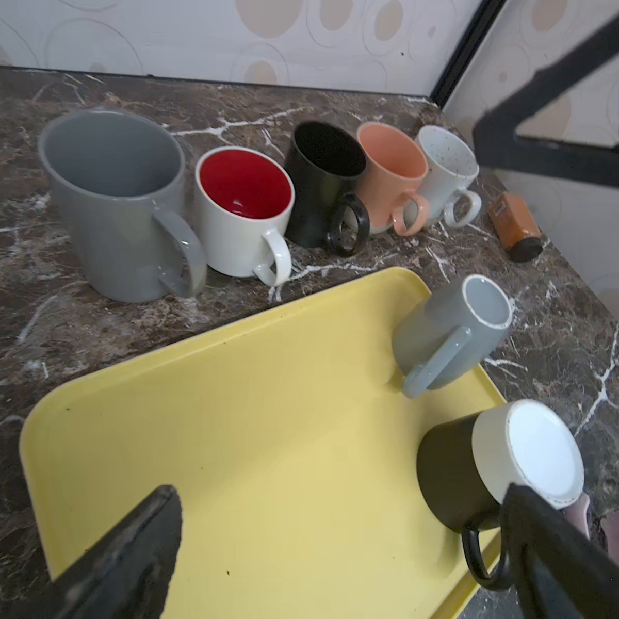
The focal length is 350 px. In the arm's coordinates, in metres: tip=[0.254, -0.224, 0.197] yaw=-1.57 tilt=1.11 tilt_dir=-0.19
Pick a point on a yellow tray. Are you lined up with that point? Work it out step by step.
Yellow tray: pixel (266, 416)
Spot straight below the gripper: (243, 547)
Error right in the image ≈ 0.006 m
Error up in the image ≈ 0.086 m
Image right, in the arm's axes = (cos(yaw), sin(yaw)) = (cos(-1.57), sin(-1.57)) = (0.001, -1.000)
Image up, in the arm's axes = (-sin(yaw), cos(yaw)) = (1.000, 0.001)
Move = error right * image right + error up * image up = 0.006 * (0.001, -1.000) + 0.086 * (1.000, 0.001) = (0.086, -0.006) m
New position = tip + move = (0.254, -0.224) + (0.086, -0.006) = (0.340, -0.230) m
Length of the move = sqrt(0.086^2 + (-0.006)^2) = 0.086 m
Lined up (within 0.02 m)? 0.086 >= 0.02, so no
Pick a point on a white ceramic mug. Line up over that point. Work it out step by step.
White ceramic mug: pixel (445, 190)
Spot straight below the gripper: (243, 547)
Error right in the image ≈ 0.183 m
Error up in the image ≈ 0.348 m
Image right, in the arm's axes = (cos(yaw), sin(yaw)) = (cos(-1.57), sin(-1.57)) = (0.001, -1.000)
Image up, in the arm's axes = (-sin(yaw), cos(yaw)) = (1.000, 0.001)
Move = error right * image right + error up * image up = 0.183 * (0.001, -1.000) + 0.348 * (1.000, 0.001) = (0.348, -0.183) m
New position = tip + move = (0.254, -0.224) + (0.348, -0.183) = (0.602, -0.407) m
Length of the move = sqrt(0.348^2 + (-0.183)^2) = 0.393 m
Lined up before moving (within 0.02 m)? 0.393 >= 0.02, so no
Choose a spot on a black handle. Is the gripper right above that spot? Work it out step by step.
Black handle: pixel (349, 200)
Spot straight below the gripper: (243, 547)
Error right in the image ≈ 0.052 m
Error up in the image ≈ 0.269 m
Image right, in the arm's axes = (cos(yaw), sin(yaw)) = (cos(-1.57), sin(-1.57)) = (0.001, -1.000)
Image up, in the arm's axes = (-sin(yaw), cos(yaw)) = (1.000, 0.001)
Move = error right * image right + error up * image up = 0.052 * (0.001, -1.000) + 0.269 * (1.000, 0.001) = (0.269, -0.052) m
New position = tip + move = (0.254, -0.224) + (0.269, -0.052) = (0.523, -0.276) m
Length of the move = sqrt(0.269^2 + (-0.052)^2) = 0.274 m
Lined up (within 0.02 m)? 0.274 >= 0.02, so no
